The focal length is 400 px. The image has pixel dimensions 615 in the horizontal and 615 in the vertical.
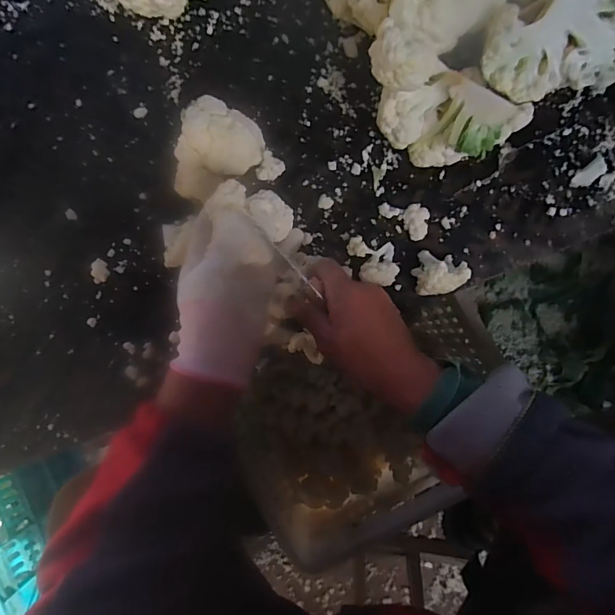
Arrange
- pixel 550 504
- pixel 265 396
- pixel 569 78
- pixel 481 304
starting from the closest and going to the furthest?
pixel 550 504
pixel 569 78
pixel 265 396
pixel 481 304

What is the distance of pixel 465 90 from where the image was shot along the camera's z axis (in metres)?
0.357

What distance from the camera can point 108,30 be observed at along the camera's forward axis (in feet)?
1.421

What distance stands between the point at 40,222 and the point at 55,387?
0.178 meters

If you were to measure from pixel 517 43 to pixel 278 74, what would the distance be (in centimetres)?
22.1

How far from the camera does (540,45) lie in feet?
1.221

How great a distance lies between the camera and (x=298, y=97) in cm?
43.0

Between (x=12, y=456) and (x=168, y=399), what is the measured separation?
284 millimetres

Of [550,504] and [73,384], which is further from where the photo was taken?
[73,384]

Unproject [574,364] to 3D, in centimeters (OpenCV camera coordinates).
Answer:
(50.0, 11.1, 77.4)

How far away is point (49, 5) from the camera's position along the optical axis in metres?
0.438

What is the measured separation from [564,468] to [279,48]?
453 millimetres

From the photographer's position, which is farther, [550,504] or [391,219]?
[391,219]

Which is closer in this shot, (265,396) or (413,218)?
(413,218)

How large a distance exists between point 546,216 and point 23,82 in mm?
573

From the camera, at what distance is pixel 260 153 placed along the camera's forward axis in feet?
1.309

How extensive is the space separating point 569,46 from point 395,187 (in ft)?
0.592

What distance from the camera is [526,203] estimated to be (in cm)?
43.8

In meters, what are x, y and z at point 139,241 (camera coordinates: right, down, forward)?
(-0.179, -0.068, 0.423)

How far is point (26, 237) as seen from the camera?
42.5cm

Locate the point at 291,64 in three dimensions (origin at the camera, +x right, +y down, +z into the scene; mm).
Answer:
(-18, -249, 430)

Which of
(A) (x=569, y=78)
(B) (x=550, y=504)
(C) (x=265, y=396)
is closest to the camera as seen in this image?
(B) (x=550, y=504)

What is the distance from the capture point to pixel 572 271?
2.610ft
